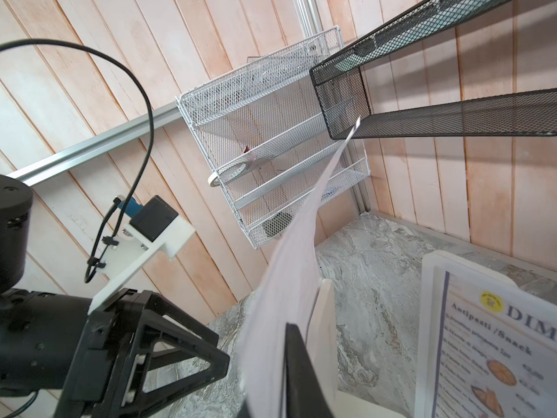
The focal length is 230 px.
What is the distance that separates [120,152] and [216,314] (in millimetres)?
429

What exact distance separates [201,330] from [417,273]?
0.402 meters

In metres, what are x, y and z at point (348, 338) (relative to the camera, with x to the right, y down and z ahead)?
(0.120, 0.204, 0.394)

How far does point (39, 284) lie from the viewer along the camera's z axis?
47.6cm

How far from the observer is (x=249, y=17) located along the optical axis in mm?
512

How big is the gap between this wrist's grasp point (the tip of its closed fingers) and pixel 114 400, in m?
0.121

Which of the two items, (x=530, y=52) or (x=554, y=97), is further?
(x=530, y=52)

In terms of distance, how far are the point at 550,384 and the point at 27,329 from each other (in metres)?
0.321

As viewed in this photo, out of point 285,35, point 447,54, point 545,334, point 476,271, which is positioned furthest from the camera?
point 285,35

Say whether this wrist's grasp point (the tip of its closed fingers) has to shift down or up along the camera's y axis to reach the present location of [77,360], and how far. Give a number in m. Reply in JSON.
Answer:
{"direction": "down", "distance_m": 0.037}

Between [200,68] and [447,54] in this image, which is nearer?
[447,54]

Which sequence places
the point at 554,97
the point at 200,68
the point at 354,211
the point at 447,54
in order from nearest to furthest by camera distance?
the point at 554,97, the point at 447,54, the point at 200,68, the point at 354,211

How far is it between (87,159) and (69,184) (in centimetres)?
6.5

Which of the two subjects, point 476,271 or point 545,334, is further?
point 476,271

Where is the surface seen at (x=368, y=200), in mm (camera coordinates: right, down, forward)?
(277, -26, 710)

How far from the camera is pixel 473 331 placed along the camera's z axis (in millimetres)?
176

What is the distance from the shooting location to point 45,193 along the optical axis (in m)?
0.448

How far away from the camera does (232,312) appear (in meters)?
0.570

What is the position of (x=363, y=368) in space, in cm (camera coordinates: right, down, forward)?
(12.8, 22.2, 34.6)

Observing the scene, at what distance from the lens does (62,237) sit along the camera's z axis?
473 millimetres

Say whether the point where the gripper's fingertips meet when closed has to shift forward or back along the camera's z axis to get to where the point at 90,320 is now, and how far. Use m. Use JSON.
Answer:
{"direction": "forward", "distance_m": 0.060}

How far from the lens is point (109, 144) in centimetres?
45.1

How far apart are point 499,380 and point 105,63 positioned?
26.30 inches

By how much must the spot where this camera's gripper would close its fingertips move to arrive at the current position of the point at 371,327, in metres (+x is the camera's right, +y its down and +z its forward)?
(0.154, 0.137, 0.294)

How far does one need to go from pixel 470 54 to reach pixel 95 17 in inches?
24.68

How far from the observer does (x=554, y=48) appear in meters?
0.262

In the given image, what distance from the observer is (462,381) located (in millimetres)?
195
